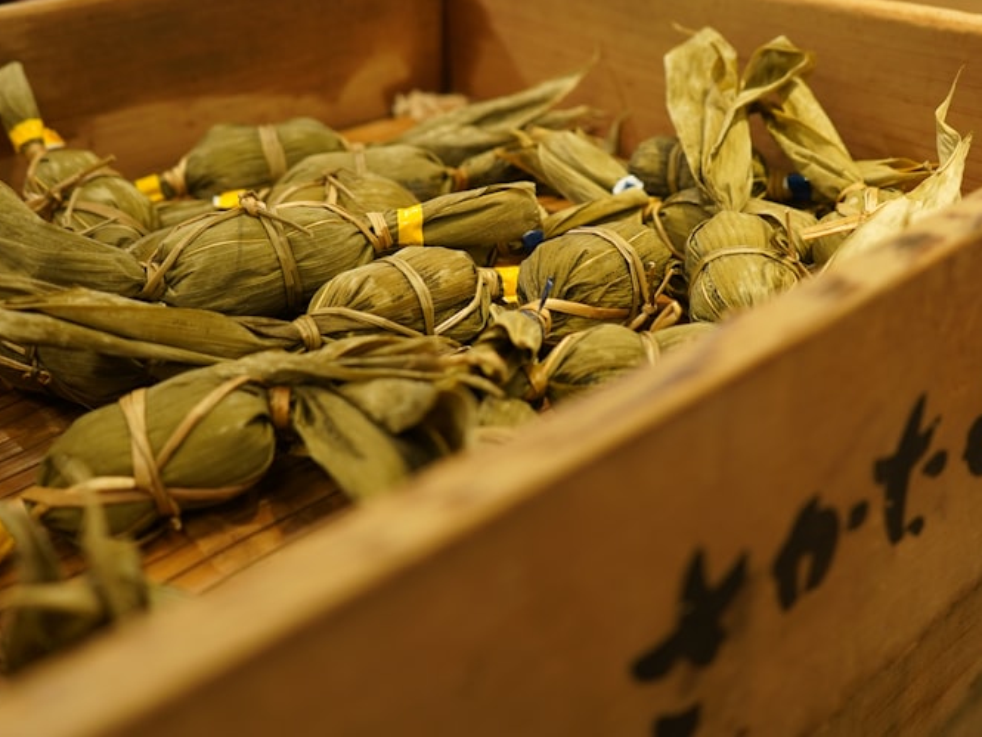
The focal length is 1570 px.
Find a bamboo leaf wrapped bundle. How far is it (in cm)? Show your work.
Location: (244, 426)
Edge pixels: (27, 492), (474, 381)
Apparent span = √((474 − 27)² + (492 − 381)²) = 461 px
Actual span ≈ 13.4 cm
Depth = focal length × actual span / apparent span = 1570 × 13.4 / 461 = 45.6 cm
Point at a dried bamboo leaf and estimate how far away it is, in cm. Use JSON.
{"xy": [16, 235], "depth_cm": 51.9}
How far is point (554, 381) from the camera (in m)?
0.49
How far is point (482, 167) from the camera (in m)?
0.64
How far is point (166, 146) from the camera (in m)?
0.70
